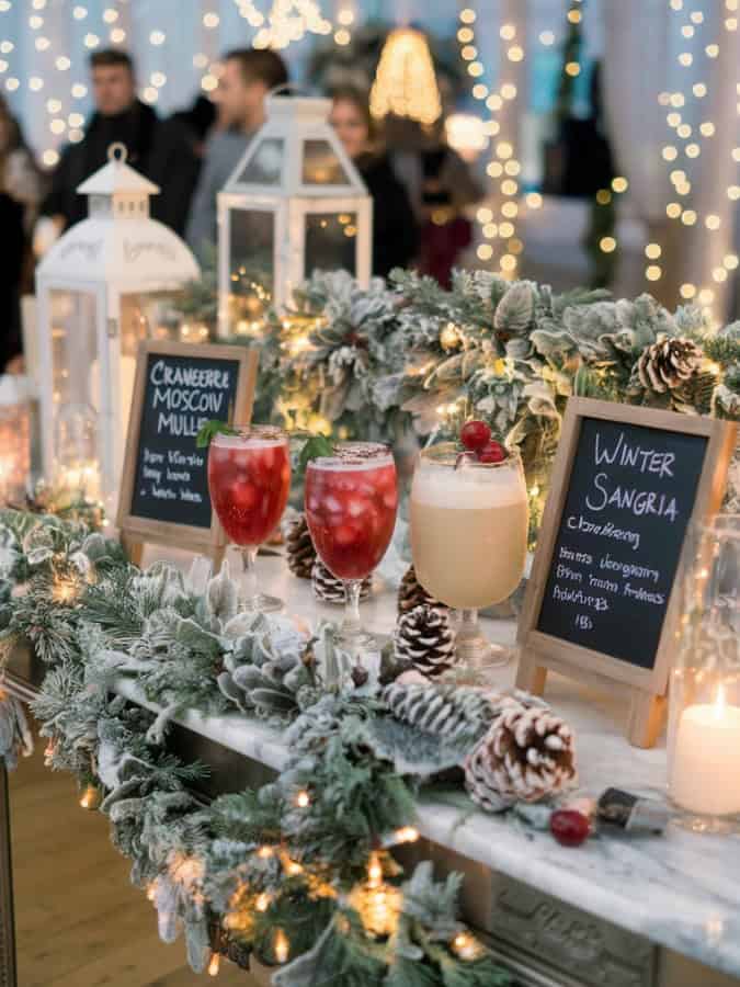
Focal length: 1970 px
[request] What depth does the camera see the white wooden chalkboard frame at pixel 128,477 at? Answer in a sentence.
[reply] It's about 5.8 feet away.
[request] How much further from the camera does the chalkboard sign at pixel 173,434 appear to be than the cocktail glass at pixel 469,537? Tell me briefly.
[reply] Roughly 0.9 feet.
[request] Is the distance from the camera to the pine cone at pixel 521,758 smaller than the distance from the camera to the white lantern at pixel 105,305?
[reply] yes
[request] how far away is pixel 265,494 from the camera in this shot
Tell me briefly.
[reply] Roughly 5.1 feet from the viewpoint.
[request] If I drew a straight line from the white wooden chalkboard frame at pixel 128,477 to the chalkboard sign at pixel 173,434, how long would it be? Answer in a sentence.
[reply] It comes to 0.2 feet.
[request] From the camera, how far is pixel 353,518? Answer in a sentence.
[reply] It's 4.8 feet away.
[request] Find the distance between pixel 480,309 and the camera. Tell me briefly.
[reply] 5.5 feet.
